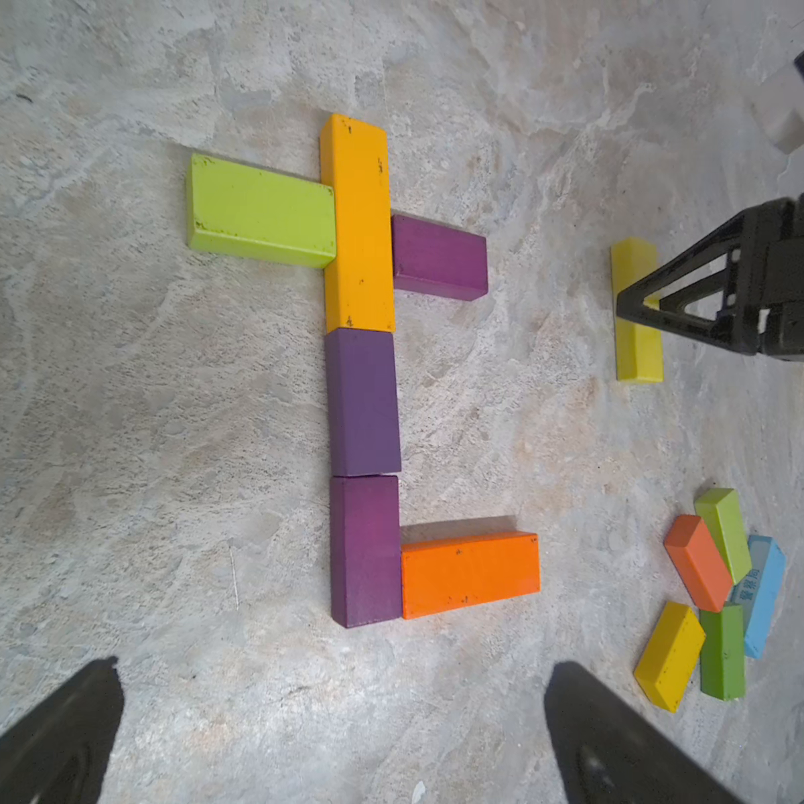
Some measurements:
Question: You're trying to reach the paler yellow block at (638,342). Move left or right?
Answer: right

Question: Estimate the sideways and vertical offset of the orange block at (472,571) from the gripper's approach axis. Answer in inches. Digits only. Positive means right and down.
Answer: [2.6, 2.7]

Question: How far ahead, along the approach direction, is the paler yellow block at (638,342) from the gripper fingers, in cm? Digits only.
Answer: 21.9

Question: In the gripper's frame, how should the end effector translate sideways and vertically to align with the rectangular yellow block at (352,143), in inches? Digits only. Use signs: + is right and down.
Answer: [0.3, -4.0]

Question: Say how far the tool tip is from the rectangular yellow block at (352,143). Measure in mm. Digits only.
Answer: 196

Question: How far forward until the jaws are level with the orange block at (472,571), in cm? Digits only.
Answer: 9.9

